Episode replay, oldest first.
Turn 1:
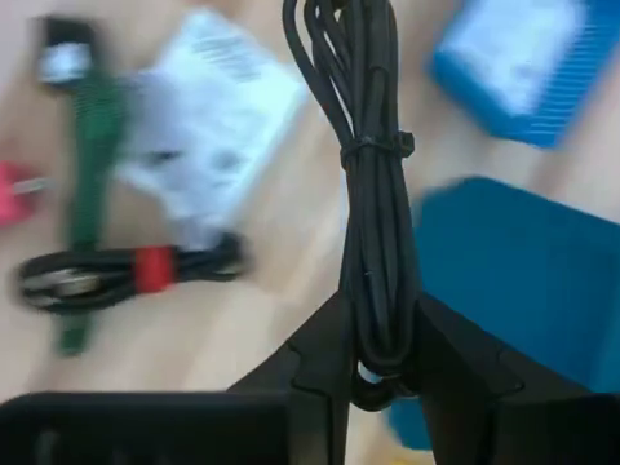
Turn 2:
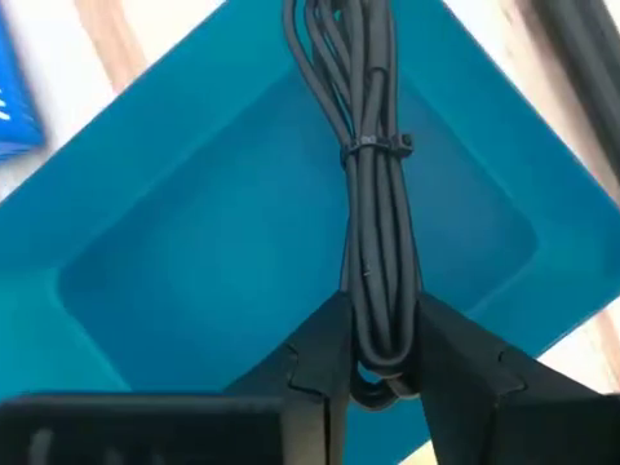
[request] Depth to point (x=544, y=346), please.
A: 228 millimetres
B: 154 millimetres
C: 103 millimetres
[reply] B: 154 millimetres
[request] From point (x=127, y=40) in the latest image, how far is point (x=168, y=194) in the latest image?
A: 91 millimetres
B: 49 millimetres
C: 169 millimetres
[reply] A: 91 millimetres
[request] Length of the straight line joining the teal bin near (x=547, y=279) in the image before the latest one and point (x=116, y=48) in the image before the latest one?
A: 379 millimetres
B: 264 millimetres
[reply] A: 379 millimetres
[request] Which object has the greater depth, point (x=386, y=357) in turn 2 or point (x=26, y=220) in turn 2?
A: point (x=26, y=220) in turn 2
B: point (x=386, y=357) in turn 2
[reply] A: point (x=26, y=220) in turn 2
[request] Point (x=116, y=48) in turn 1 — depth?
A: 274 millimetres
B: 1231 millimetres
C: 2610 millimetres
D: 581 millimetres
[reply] A: 274 millimetres
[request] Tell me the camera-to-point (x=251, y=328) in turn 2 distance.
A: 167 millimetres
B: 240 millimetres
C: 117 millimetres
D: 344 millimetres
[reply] B: 240 millimetres
